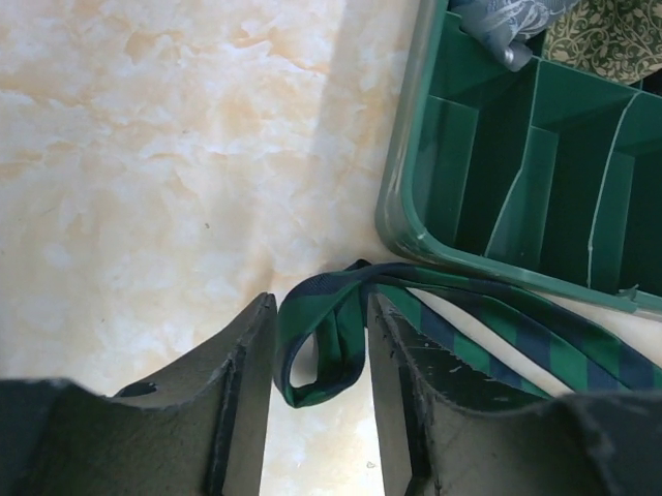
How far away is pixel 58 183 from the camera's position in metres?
0.249

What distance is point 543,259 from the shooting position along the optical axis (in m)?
0.290

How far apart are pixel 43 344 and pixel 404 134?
0.729 feet

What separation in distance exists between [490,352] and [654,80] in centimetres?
17.8

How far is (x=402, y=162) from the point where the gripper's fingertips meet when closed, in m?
0.085

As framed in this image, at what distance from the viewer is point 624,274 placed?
29.9 centimetres

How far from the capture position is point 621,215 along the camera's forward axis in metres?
0.308

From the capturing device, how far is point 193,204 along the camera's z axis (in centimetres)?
26.1

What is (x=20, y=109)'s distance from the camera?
0.819ft

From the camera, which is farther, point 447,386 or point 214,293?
point 214,293

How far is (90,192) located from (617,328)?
1.124 feet

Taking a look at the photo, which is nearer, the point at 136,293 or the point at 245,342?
the point at 245,342

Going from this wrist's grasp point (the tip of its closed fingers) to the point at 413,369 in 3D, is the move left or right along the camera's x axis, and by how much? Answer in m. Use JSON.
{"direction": "right", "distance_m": 0.020}

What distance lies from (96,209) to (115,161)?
30mm

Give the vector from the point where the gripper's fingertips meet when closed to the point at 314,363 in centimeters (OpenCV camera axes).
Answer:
(-0.6, 4.7, 10.9)

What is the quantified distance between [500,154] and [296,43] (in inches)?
5.64

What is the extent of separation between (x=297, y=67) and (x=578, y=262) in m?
0.206

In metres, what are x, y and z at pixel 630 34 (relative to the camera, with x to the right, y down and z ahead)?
(0.148, -0.106, 0.222)

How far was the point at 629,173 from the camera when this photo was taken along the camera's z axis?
12.20 inches

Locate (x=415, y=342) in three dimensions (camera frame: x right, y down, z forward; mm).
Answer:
(20, 22, 105)

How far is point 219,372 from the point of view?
8.1 cm

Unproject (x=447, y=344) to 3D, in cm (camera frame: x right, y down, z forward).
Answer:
(6.9, 5.8, 26.9)

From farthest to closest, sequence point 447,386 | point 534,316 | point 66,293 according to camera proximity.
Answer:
point 534,316 > point 66,293 > point 447,386

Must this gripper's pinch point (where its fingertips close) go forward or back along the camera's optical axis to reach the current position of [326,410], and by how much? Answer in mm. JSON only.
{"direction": "forward", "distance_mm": 112}

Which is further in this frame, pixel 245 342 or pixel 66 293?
pixel 66 293

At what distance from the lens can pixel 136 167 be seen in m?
0.257

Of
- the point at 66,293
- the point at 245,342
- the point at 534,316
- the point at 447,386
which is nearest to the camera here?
the point at 447,386
